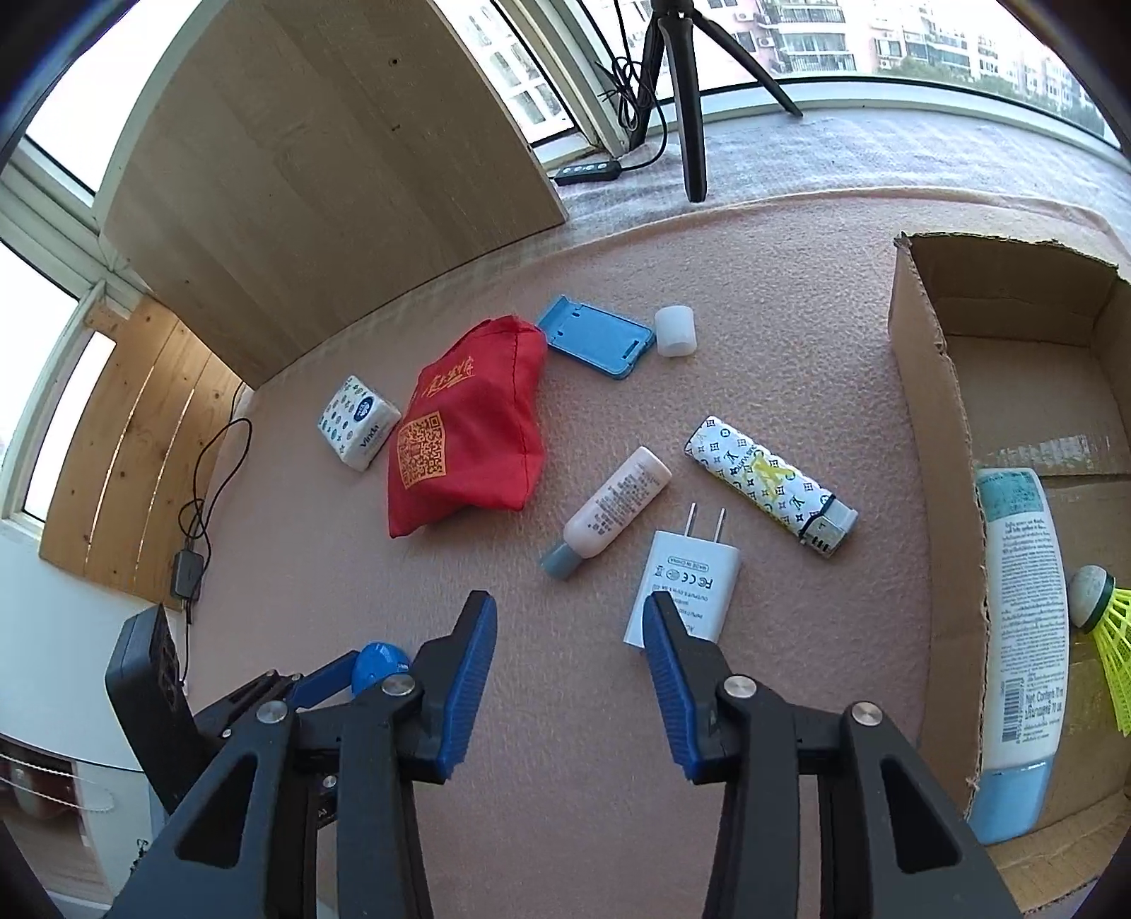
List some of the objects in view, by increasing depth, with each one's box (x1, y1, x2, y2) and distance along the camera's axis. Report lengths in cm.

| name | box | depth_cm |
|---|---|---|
| patterned lighter | [685, 416, 857, 556] | 15.5 |
| white power adapter | [623, 503, 741, 648] | 15.6 |
| small white bottle | [540, 446, 672, 580] | 18.6 |
| red fabric pouch | [388, 315, 548, 538] | 21.4 |
| white plastic cap | [654, 305, 697, 357] | 21.6 |
| blue ball | [351, 642, 411, 697] | 22.2 |
| blue phone case | [537, 296, 655, 380] | 24.0 |
| white tissue pack | [319, 375, 401, 472] | 29.1 |

